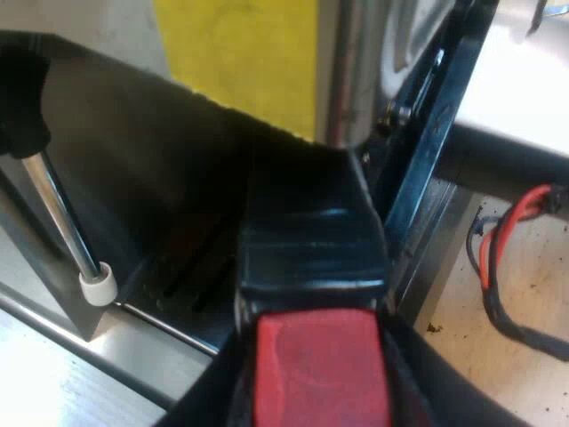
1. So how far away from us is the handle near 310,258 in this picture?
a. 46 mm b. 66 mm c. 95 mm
c.
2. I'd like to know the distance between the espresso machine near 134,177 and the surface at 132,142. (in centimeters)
1.8 cm.
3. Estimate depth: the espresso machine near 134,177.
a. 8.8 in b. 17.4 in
a.
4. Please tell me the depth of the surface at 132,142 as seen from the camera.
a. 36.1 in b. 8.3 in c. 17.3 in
b.
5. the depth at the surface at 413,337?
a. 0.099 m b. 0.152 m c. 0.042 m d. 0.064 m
a.
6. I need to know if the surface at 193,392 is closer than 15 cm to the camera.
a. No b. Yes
b.
